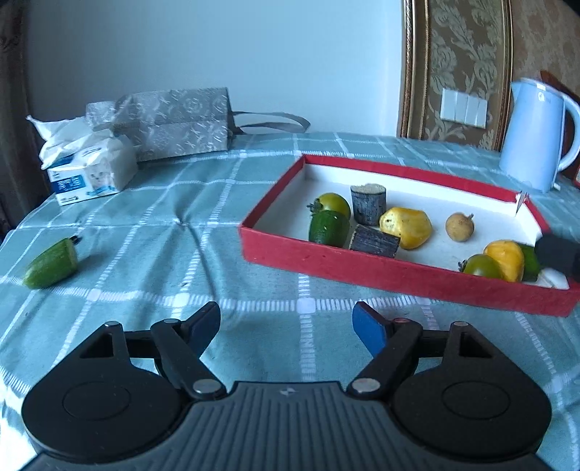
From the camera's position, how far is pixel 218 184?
34.9cm

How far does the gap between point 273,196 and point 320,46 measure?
0.558 metres

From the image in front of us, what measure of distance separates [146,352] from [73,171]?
375mm

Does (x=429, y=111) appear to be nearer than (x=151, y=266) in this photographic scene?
No

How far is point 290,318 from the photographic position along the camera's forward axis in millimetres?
177

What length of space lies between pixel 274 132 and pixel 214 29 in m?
0.355

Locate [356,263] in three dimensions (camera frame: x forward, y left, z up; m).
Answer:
(0.183, -0.048, -0.015)

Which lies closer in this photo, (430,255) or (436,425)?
(436,425)

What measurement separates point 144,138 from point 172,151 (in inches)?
2.52

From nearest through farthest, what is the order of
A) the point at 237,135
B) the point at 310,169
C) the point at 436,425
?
1. the point at 436,425
2. the point at 310,169
3. the point at 237,135

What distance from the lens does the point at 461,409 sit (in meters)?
0.043

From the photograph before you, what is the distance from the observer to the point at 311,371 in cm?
14.4

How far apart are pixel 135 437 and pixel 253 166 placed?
39.4 cm

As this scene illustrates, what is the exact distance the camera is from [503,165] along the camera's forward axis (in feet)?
1.470

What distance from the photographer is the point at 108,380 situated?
0.054 metres

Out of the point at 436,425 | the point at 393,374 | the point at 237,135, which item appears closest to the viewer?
the point at 436,425

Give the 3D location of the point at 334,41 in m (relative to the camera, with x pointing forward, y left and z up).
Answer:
(0.554, -0.123, 0.518)

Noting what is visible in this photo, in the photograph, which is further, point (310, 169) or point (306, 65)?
point (306, 65)

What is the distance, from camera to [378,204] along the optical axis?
9.59 inches

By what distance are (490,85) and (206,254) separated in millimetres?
889

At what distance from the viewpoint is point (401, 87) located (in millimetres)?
576

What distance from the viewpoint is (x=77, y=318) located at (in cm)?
16.5

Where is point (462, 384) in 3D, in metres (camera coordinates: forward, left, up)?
(0.051, -0.044, -0.036)
